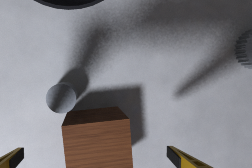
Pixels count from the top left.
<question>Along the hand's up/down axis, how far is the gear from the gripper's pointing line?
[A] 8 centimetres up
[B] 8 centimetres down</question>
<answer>A</answer>
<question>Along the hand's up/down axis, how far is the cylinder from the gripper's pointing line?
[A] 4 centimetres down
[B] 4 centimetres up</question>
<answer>B</answer>
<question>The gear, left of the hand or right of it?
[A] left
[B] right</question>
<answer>B</answer>
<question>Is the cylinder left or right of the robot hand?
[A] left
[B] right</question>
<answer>A</answer>
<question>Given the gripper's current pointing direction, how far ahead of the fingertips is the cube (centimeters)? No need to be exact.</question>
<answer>2 centimetres</answer>
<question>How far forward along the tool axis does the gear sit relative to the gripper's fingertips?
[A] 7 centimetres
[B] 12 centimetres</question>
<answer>A</answer>
